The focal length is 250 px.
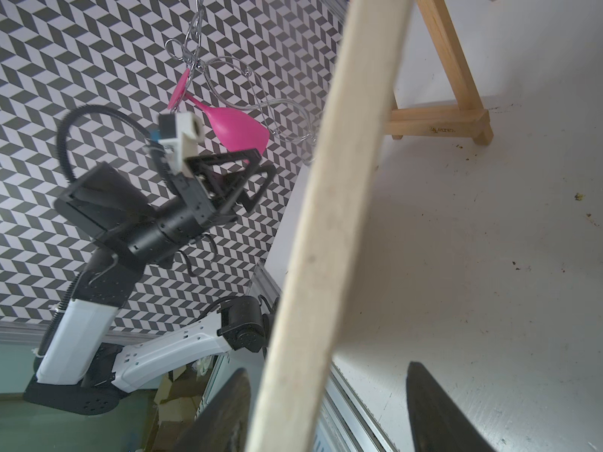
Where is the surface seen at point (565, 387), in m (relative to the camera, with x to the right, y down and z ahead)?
(0.214, 0.122, 0.196)

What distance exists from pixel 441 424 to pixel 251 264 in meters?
0.737

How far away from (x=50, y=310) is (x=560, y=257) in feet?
2.909

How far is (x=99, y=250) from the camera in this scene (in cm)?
33.0

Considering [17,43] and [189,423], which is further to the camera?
[17,43]

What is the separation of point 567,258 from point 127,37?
76.7 centimetres

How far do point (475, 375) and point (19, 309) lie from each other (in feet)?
2.761

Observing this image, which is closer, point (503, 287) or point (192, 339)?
point (503, 287)

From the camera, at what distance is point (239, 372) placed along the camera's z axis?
8.9 cm

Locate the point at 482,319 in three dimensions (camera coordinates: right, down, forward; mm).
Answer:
(186, 89, 253)

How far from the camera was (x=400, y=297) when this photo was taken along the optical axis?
1.088ft

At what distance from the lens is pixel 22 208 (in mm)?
520

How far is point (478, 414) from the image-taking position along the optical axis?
234 millimetres

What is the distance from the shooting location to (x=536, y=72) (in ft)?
0.924

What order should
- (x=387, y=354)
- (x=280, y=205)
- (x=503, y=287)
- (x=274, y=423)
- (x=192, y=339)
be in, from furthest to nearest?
(x=280, y=205), (x=192, y=339), (x=387, y=354), (x=503, y=287), (x=274, y=423)

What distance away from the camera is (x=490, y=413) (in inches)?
8.97

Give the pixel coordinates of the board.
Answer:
(325, 235)

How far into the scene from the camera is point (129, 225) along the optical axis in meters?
0.321
